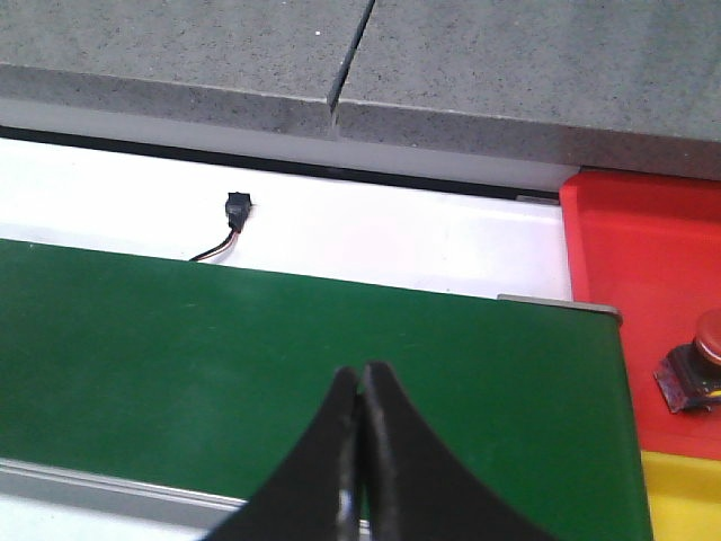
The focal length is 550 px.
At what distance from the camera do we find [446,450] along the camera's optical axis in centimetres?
7.8

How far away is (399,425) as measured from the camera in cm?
8.6

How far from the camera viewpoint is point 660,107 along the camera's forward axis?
0.458m

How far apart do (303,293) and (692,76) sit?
1.292ft

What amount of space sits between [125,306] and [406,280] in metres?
0.216

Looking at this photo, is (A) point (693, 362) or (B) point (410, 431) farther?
(A) point (693, 362)

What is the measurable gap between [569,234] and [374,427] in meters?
0.408

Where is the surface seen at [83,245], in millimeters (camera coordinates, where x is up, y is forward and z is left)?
(11, 489, 239)

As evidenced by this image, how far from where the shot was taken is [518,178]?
51.3 centimetres

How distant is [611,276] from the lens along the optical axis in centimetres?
46.4

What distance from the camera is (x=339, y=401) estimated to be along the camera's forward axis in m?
0.095

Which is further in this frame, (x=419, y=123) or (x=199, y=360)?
(x=419, y=123)

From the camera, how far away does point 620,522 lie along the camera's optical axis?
0.278m

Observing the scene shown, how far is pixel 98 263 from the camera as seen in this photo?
385 mm

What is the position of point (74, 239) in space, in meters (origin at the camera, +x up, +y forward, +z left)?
(0.016, 0.493, 0.249)

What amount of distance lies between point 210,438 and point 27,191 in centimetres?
36.6

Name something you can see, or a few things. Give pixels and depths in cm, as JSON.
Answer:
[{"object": "red tray", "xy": [641, 259], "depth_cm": 47.6}]

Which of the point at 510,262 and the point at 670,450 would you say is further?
the point at 510,262
